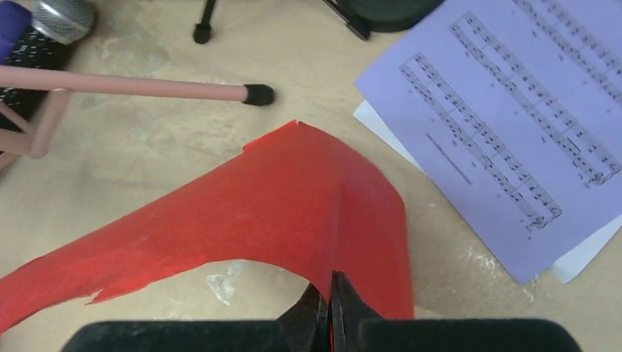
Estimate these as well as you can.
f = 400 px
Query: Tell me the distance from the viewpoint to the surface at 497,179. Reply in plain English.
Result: In this image, the depth of the surface at 497,179 is roughly 294 mm.
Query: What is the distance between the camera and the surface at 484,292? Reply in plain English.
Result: The scene depth at the surface at 484,292 is 288 mm.
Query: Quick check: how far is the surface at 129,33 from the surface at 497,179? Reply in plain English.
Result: The vector from the surface at 129,33 to the surface at 497,179 has a length of 390 mm.
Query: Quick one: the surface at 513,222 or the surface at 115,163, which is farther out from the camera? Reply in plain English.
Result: Checking the surface at 115,163 against the surface at 513,222, the farther from the camera turns out to be the surface at 115,163.
